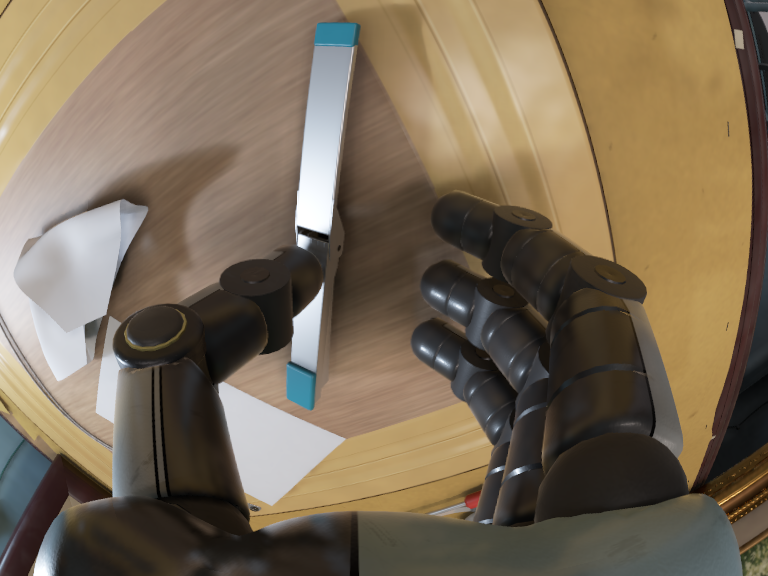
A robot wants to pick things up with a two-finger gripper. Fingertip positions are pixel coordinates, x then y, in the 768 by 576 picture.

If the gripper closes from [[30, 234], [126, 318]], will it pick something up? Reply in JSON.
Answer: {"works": true}

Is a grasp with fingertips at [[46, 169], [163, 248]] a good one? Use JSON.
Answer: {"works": false, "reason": "off_balance"}

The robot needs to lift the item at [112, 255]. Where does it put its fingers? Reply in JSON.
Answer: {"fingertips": [[28, 235], [130, 318]]}

